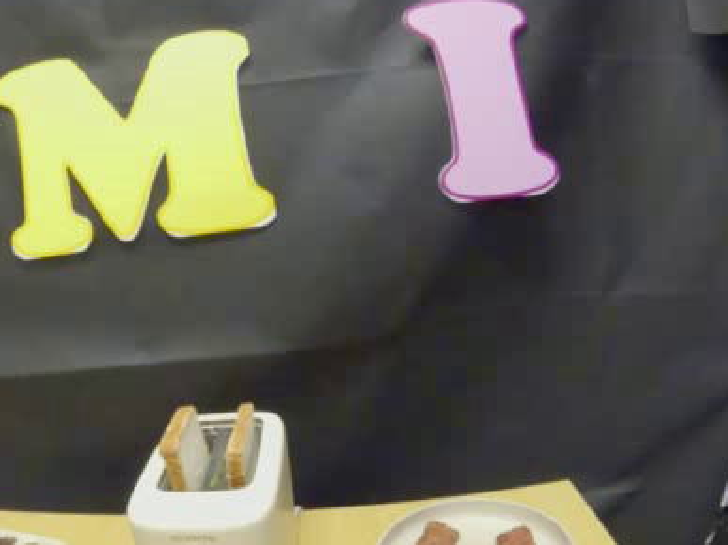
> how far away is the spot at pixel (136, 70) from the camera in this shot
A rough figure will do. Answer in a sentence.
I'd say 74 cm.
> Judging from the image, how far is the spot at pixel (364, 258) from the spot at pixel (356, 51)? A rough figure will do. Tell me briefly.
roughly 32 cm
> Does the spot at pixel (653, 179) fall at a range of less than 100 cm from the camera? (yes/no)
Yes.
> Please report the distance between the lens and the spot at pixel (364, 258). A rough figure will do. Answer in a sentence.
The depth is 79 cm.
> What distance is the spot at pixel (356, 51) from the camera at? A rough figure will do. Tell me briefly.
Estimated at 78 cm.
